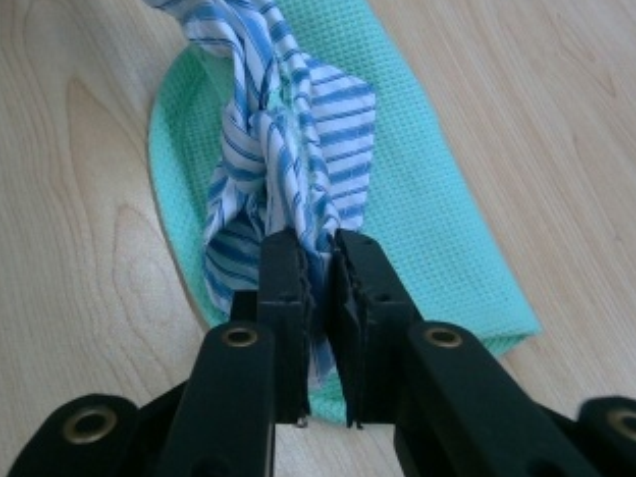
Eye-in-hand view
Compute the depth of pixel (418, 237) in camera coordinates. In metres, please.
Around 0.174 m
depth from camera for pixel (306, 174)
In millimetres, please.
Around 98 mm
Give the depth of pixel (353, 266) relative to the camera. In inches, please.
Around 3.4 in
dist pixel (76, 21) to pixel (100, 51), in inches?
Around 0.7 in
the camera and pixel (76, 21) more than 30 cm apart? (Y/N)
N
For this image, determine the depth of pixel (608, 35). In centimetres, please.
Around 29.2 cm
